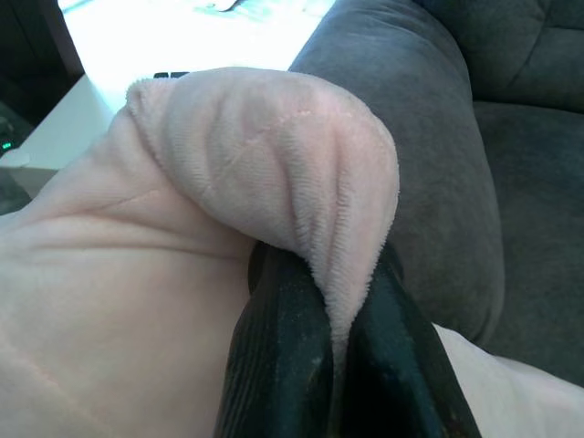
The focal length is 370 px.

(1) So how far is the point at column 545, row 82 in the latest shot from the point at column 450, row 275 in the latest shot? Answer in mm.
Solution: 526 millimeters
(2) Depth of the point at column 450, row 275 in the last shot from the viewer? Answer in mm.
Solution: 268 millimeters
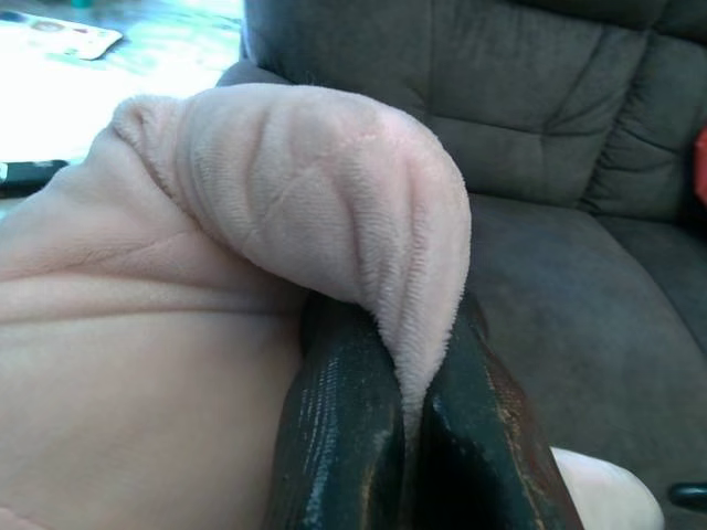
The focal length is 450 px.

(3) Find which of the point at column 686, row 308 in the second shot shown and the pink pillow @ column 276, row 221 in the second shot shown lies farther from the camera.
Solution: the point at column 686, row 308 in the second shot shown
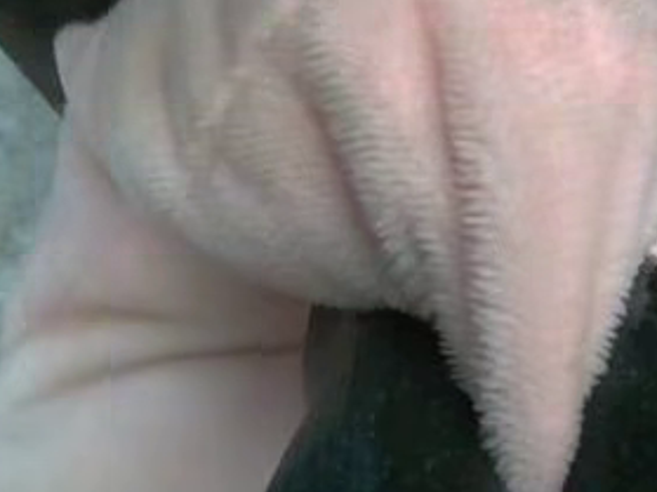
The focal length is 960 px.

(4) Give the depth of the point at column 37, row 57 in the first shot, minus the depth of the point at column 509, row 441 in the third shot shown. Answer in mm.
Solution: 750 millimeters
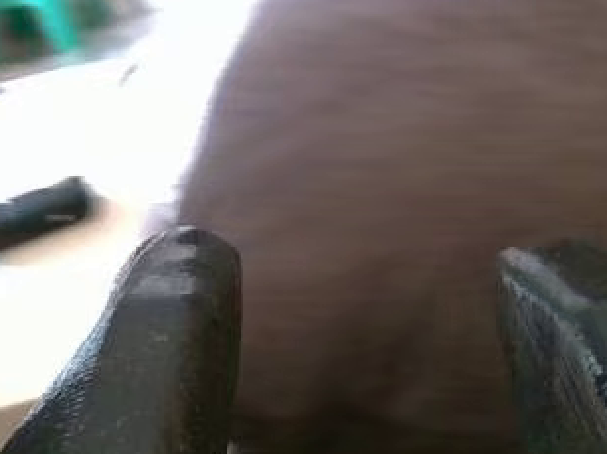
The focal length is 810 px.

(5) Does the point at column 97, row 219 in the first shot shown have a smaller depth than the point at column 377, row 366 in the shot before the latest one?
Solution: no
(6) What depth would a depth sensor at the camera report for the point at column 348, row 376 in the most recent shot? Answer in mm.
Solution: 199 millimeters
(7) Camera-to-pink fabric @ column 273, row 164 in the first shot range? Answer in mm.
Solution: 68 millimeters
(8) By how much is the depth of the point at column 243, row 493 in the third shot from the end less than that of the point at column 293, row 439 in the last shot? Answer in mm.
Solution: 131 millimeters
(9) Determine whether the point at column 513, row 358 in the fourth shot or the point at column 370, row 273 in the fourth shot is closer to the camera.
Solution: the point at column 513, row 358 in the fourth shot
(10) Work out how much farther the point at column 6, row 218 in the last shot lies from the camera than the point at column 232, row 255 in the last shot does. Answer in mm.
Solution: 643 millimeters
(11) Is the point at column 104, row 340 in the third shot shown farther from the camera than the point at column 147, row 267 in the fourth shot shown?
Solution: yes
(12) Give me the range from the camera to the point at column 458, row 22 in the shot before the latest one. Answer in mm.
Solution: 65 millimeters
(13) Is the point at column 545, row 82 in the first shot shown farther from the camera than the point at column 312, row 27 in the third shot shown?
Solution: yes
